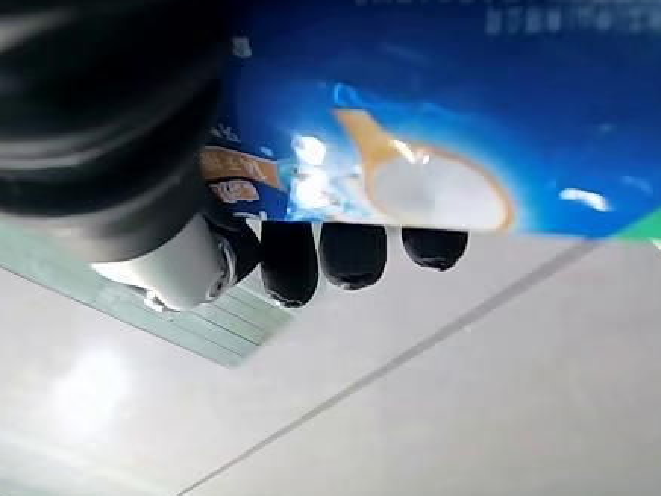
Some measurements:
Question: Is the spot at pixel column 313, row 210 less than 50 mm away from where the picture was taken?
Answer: No.

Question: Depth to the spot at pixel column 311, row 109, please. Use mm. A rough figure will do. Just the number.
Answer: 76

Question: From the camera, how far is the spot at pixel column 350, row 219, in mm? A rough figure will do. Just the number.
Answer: 97

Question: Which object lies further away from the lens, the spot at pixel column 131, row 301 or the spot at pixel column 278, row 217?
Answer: spot at pixel column 131, row 301

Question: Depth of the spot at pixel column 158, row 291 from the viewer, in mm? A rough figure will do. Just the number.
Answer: 106

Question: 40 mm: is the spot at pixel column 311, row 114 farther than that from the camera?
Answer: Yes.

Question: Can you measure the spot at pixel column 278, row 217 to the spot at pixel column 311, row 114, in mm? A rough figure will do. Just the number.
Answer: 32

